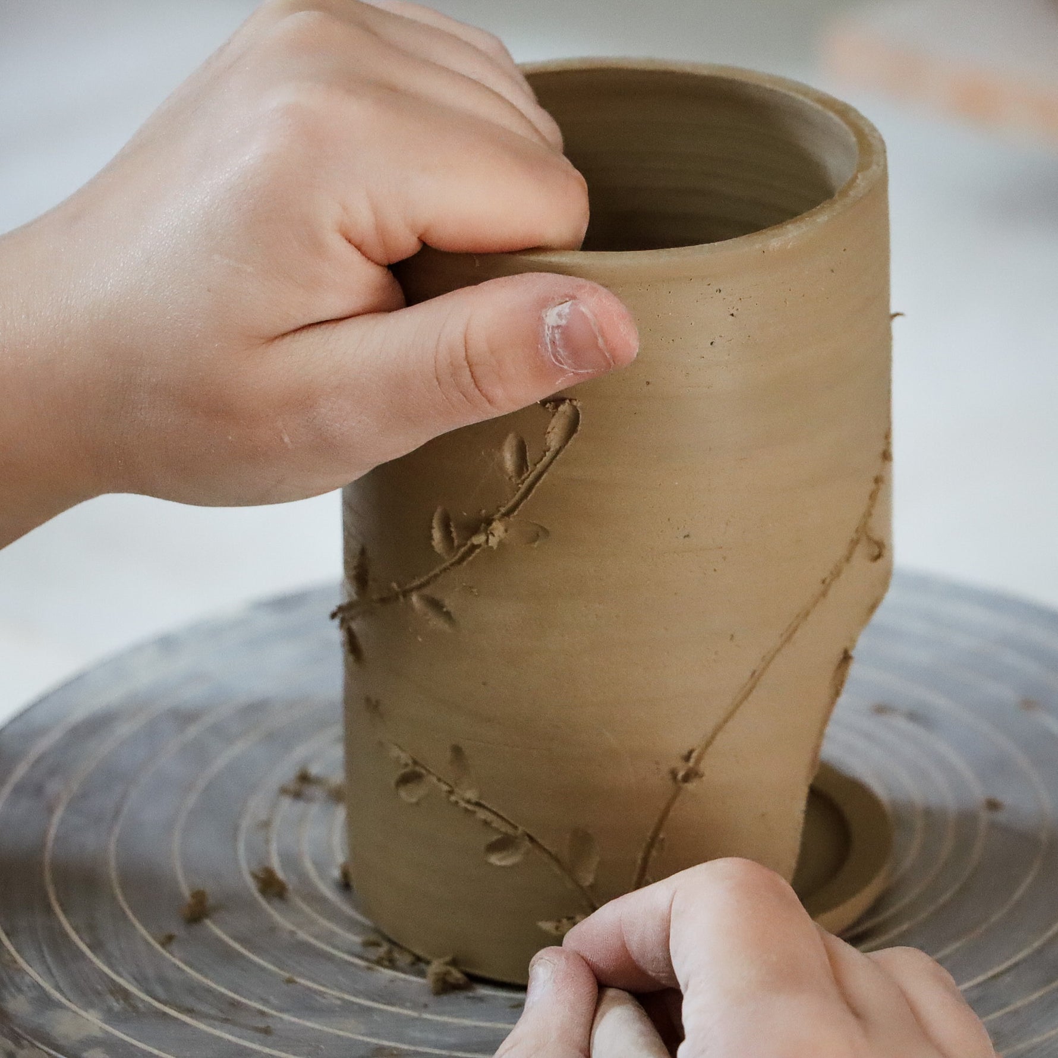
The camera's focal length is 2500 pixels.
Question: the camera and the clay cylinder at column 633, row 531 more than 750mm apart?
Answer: no

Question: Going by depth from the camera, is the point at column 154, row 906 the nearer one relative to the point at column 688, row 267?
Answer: no

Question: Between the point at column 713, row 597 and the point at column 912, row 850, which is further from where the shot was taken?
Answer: point at column 912, row 850

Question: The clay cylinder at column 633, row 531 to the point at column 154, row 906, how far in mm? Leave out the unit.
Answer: 136

